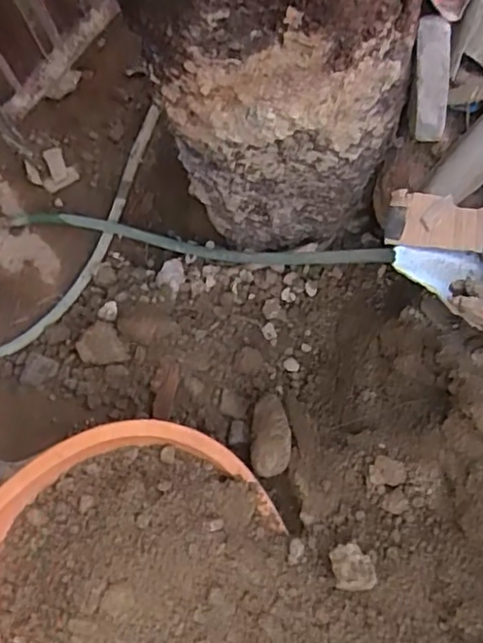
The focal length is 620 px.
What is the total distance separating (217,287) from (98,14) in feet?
1.68

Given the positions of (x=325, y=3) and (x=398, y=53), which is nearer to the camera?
(x=325, y=3)

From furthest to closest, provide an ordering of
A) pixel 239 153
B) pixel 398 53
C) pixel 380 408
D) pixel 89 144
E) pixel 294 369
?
pixel 89 144 → pixel 294 369 → pixel 380 408 → pixel 239 153 → pixel 398 53

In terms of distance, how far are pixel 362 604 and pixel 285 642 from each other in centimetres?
11.2

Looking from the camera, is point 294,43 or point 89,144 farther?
point 89,144

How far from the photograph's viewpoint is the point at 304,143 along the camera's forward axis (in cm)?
74.1

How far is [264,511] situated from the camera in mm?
865

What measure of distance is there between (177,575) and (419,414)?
1.248 feet

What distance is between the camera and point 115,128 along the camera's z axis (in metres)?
1.25

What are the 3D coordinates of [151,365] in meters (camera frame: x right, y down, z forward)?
(-0.141, 0.073, 1.023)

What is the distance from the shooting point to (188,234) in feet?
3.61

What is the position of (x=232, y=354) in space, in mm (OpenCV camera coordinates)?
(-11, 56, 1033)

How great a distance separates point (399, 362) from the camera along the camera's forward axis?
2.723ft

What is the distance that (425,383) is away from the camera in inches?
31.19

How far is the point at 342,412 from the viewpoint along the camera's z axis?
913mm

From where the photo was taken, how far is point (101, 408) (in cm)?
105.7

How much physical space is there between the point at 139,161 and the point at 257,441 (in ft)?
1.94

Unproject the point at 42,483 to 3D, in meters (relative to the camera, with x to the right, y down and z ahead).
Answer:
(-0.266, 0.222, 0.878)

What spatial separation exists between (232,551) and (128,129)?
803 millimetres

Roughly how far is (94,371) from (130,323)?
0.11 metres

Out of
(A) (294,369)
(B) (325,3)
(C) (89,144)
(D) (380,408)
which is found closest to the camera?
(B) (325,3)

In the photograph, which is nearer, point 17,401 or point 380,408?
point 380,408

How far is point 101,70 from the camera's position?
4.148 ft
